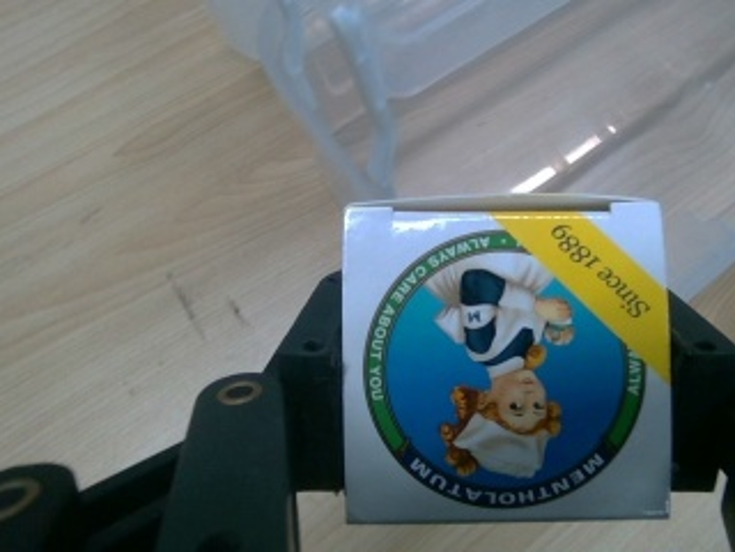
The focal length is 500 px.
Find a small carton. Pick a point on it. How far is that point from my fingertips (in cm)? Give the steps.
Where the fingertips would meet: at (477, 304), depth ≈ 11.2 cm
Small carton: at (508, 410), depth ≈ 7.5 cm
Ahead = object depth − fingertip depth = 7.5 − 11.2 = -3.7 cm
Right of the fingertips ≈ 0.1 cm
Down from the fingertips ≈ 1.4 cm
Straight-line distance = √(ahead² + right² + down²) = √((-3.7)² + 0.1² + 1.4²) = 4.0 cm
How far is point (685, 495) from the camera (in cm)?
24.2
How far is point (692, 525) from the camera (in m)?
0.240
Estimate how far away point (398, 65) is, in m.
0.304
